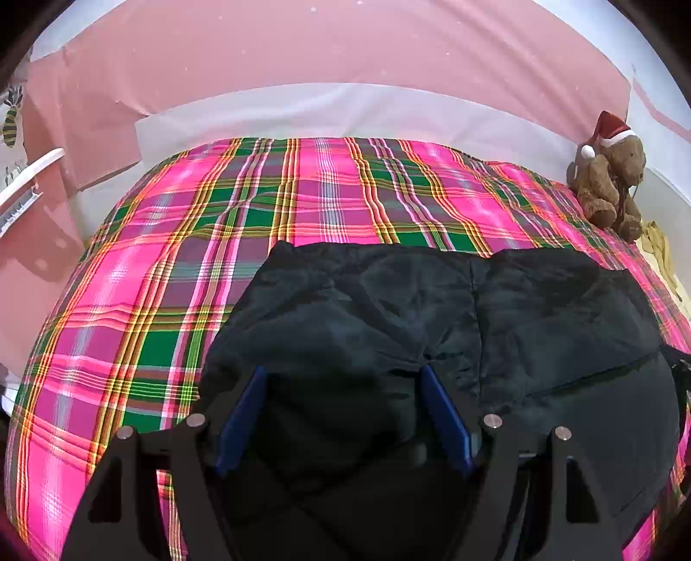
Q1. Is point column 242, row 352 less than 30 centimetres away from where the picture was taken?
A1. yes

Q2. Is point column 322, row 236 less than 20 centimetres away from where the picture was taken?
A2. no

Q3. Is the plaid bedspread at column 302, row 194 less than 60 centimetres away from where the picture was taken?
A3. yes

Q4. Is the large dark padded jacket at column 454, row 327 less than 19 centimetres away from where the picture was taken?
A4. yes

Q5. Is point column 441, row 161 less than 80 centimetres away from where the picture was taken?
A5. yes

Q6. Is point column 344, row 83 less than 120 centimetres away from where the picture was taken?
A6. yes

